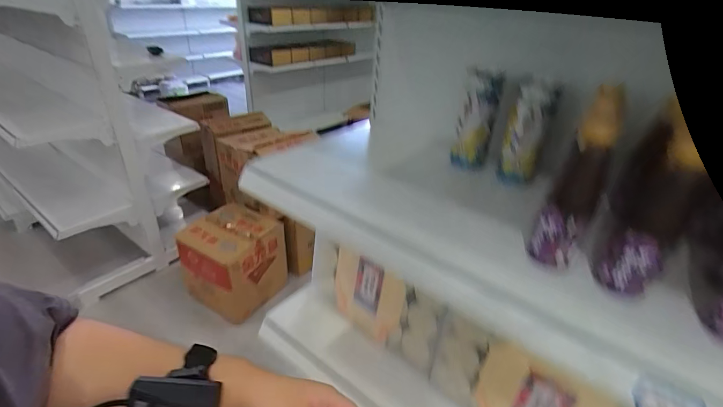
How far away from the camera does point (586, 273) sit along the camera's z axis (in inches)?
13.54

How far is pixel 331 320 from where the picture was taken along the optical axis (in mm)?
682

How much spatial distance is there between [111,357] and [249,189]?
0.792ft

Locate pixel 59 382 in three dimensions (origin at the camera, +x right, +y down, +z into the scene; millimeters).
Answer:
(-249, 147, 307)

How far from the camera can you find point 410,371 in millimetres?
582

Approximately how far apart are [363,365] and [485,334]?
0.221 metres

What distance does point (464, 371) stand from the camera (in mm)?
521

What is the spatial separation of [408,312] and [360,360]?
12.2 cm

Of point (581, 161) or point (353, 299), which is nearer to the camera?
point (581, 161)

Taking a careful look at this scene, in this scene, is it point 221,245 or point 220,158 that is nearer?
point 221,245

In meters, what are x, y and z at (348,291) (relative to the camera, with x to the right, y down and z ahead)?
(-0.023, 0.159, 0.672)

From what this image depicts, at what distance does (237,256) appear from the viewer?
152.9cm

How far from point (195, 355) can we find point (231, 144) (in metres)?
1.766

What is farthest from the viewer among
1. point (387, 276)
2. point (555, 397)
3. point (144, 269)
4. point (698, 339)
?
point (144, 269)

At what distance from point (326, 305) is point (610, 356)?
0.504 metres

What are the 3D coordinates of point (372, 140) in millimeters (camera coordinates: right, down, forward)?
(22, -126, 753)

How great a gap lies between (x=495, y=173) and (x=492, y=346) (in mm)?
227

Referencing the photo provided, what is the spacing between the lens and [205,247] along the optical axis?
1.606 meters

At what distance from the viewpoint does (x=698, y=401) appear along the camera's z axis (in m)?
0.246

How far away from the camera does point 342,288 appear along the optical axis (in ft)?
2.273

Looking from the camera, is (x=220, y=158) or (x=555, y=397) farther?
(x=220, y=158)

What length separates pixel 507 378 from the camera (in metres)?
0.472

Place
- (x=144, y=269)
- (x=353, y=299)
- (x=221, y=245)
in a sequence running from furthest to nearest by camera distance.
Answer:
(x=144, y=269), (x=221, y=245), (x=353, y=299)
